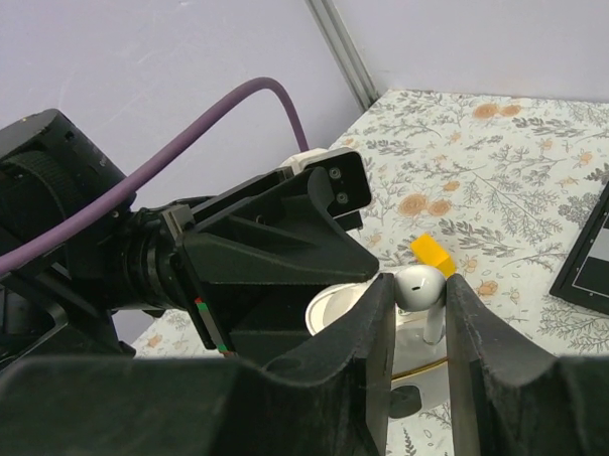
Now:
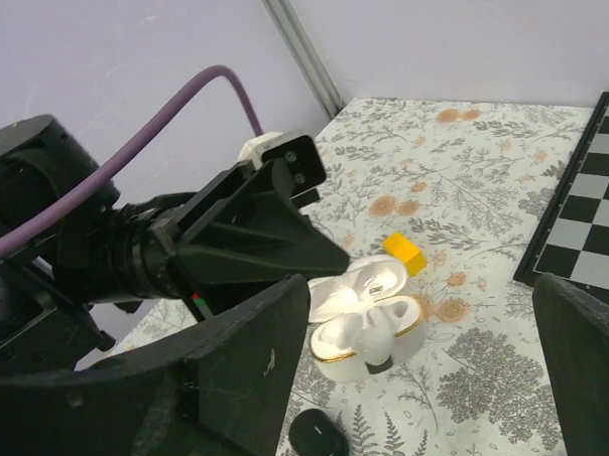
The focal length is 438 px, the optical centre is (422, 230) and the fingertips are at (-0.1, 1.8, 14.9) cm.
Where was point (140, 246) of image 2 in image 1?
[155, 250]
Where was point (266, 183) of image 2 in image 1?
[300, 188]
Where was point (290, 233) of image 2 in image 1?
[316, 235]
